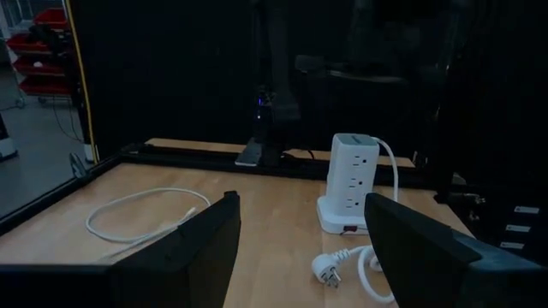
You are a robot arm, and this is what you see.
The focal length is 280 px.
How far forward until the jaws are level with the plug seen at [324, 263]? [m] Approximately 0.182 metres.
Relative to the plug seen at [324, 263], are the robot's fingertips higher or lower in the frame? Higher.
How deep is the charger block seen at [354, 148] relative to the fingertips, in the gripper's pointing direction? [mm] Approximately 290 millimetres.
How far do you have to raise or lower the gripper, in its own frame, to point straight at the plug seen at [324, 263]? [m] 0.188 metres down.
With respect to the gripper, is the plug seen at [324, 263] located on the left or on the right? Right.
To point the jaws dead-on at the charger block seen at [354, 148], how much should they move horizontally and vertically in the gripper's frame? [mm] 104 millimetres to the right; 72 millimetres down.
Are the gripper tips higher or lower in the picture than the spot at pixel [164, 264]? Higher.
